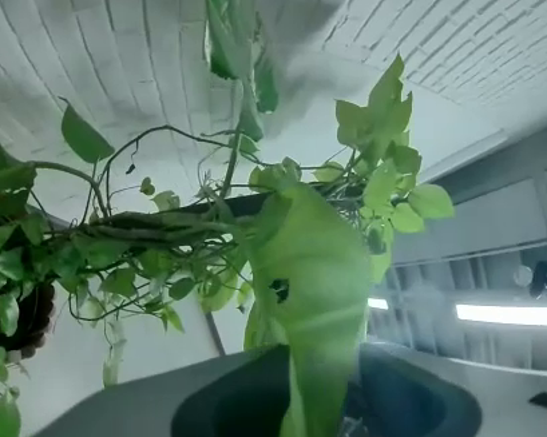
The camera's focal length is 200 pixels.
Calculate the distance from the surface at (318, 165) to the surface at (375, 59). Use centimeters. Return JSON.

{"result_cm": 63.9}

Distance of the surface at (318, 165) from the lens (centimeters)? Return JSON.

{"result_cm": 108.8}

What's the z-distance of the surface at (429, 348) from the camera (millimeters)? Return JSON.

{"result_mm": 2376}

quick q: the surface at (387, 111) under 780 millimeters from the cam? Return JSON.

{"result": true}

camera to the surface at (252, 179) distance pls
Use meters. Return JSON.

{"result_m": 0.721}

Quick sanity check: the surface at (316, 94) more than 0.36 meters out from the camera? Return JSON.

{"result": true}

